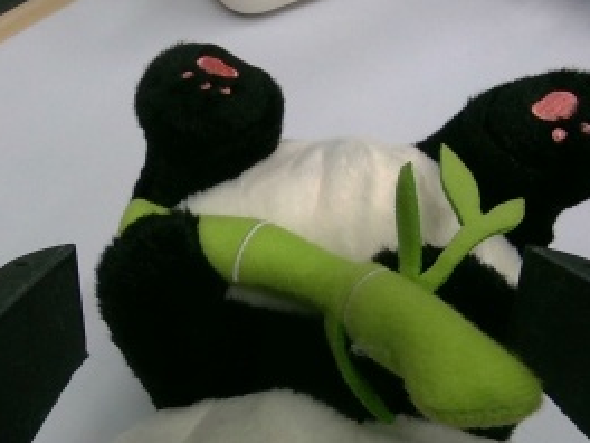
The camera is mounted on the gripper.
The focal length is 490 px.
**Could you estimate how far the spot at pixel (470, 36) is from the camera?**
Maybe 14.6 inches.

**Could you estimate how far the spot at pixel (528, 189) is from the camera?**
Maybe 6.1 inches.

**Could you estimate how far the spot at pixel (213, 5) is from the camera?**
Maybe 15.9 inches.

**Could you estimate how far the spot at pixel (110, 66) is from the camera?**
Maybe 14.3 inches.

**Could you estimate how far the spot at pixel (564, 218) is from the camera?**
Maybe 10.8 inches.

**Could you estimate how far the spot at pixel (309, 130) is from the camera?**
Maybe 12.5 inches.

